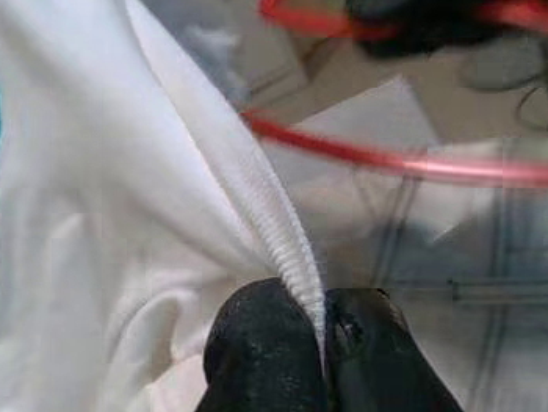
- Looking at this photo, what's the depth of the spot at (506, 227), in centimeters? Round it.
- About 31 centimeters.
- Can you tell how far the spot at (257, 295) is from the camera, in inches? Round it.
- Close to 3 inches.
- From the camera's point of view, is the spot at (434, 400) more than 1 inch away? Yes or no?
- Yes.
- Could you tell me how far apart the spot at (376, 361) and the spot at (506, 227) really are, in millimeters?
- Looks like 256 millimeters.
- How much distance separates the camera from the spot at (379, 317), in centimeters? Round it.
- The camera is 8 centimeters from the spot at (379, 317).
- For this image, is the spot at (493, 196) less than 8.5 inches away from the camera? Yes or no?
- No.
